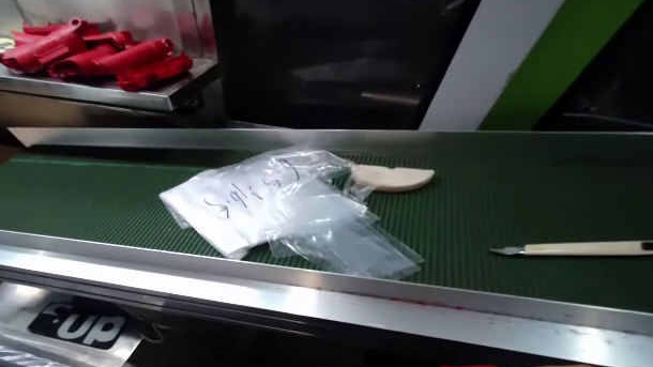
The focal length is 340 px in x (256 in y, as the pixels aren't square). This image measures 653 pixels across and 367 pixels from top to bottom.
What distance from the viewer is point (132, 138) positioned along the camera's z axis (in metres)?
0.633

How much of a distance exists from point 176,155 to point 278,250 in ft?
1.189

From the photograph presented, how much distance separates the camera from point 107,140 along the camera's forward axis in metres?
0.636

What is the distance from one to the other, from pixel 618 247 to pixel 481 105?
31.3cm

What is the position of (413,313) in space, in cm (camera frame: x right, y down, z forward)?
(7.7, 14.7, 28.2)

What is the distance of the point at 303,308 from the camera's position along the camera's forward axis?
0.287 metres

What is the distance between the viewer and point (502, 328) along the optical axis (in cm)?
27.2

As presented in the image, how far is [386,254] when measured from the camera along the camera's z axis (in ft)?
1.154

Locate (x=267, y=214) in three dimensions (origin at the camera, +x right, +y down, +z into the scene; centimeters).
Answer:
(-6.9, 4.7, 39.9)

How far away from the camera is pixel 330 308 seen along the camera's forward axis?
0.935 feet

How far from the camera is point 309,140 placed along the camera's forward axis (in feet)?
1.821

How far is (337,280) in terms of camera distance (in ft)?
1.016

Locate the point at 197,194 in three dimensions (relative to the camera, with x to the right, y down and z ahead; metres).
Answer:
(-0.168, 0.017, 0.438)

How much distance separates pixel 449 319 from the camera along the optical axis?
278 mm
